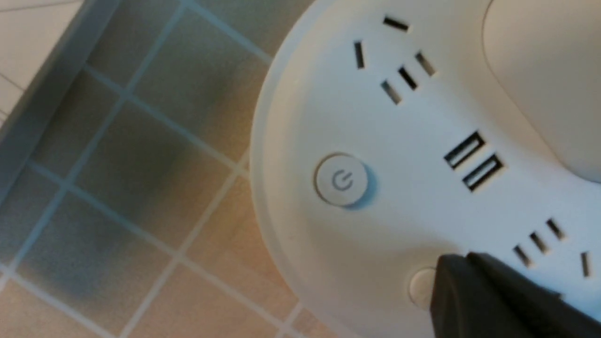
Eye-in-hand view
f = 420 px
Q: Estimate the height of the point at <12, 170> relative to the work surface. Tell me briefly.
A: The point at <12, 170> is 0.0 centimetres above the work surface.
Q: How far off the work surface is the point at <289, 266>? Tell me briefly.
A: Relative to the work surface, the height of the point at <289, 266> is 2.7 centimetres.
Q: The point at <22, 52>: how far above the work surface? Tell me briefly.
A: Measured up from the work surface, the point at <22, 52> is at 3.6 centimetres.
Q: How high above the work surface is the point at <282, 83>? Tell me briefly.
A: Relative to the work surface, the height of the point at <282, 83> is 2.8 centimetres.
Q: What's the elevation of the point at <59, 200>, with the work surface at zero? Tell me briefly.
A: Measured up from the work surface, the point at <59, 200> is at 0.0 centimetres.
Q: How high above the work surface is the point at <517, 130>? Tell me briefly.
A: The point at <517, 130> is 3.1 centimetres above the work surface.
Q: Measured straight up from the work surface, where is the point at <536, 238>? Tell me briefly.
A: Measured up from the work surface, the point at <536, 238> is at 3.1 centimetres.
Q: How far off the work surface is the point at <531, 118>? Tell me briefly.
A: Measured up from the work surface, the point at <531, 118> is at 3.3 centimetres.
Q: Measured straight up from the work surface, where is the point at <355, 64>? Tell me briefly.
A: The point at <355, 64> is 3.0 centimetres above the work surface.
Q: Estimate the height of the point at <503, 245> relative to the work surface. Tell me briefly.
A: Measured up from the work surface, the point at <503, 245> is at 3.1 centimetres.
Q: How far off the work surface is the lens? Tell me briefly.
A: The lens's height over the work surface is 15.0 centimetres.
